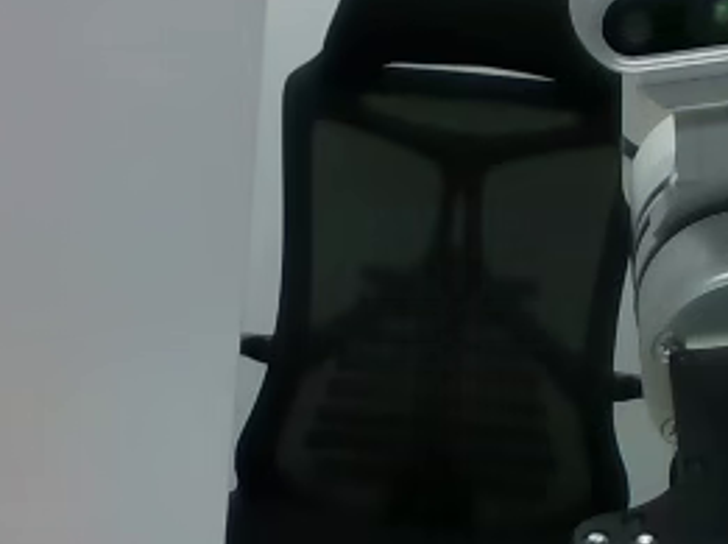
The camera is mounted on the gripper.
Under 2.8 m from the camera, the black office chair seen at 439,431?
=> yes
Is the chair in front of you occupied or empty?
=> The chair looks empty.
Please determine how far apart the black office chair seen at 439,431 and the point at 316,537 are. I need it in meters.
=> about 0.21 m
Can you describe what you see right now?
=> I see a dark mesh-backed office chair beside a plain pale surface on the left, with silver and black robot parts along the right edge.
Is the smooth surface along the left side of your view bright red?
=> No, it's pale grey.
